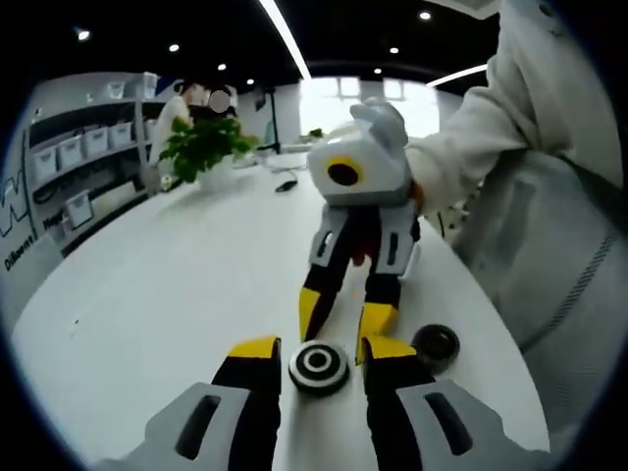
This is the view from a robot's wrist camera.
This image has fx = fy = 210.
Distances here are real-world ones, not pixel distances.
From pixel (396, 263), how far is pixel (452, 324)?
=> ~9.9 centimetres
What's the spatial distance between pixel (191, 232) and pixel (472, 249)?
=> ~52.7 centimetres
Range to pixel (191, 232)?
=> ~38.9 centimetres
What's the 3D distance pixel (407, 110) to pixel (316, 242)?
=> ~541.9 centimetres
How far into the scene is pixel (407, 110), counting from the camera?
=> ~401.9 centimetres
